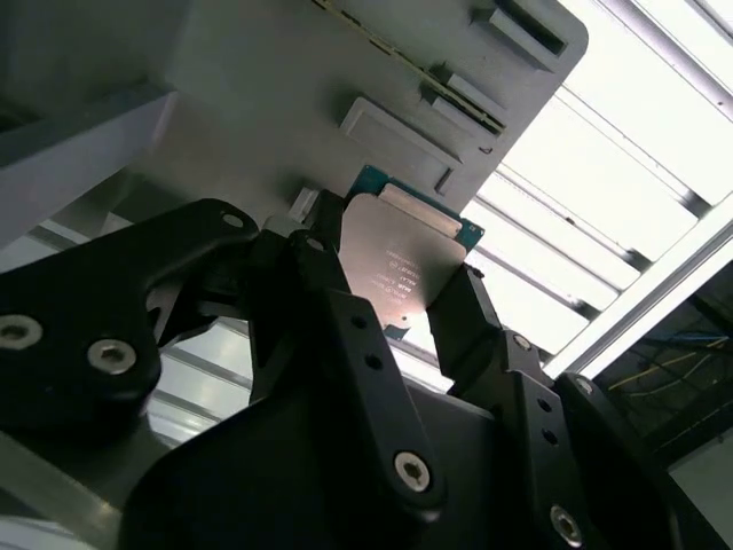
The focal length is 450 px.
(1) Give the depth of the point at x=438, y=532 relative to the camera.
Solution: 61 mm
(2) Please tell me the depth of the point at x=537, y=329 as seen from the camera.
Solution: 277 mm
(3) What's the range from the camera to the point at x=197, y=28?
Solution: 185 mm
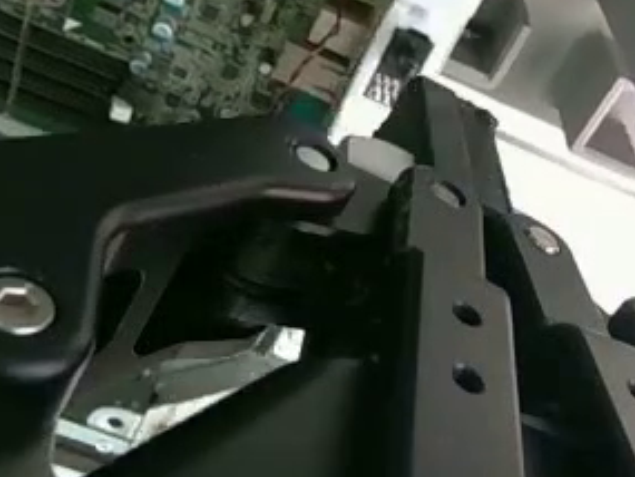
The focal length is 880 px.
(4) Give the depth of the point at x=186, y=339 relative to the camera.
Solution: 109 mm
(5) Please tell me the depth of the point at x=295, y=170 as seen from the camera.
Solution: 109 mm
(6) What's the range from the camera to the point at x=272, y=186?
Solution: 104 mm
